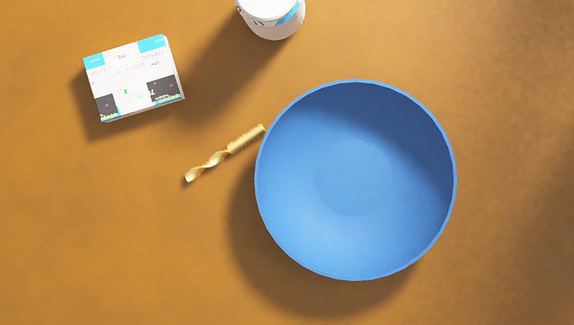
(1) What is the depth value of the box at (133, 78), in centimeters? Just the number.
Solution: 84.0
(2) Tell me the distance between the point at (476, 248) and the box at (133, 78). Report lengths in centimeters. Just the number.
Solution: 39.0
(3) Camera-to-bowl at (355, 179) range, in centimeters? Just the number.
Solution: 85.6
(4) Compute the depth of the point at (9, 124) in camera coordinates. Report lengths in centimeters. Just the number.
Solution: 87.7
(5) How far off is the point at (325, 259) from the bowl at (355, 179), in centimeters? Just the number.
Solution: 8.8
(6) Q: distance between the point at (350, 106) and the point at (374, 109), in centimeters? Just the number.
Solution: 2.5
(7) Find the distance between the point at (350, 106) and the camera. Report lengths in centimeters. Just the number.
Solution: 84.1
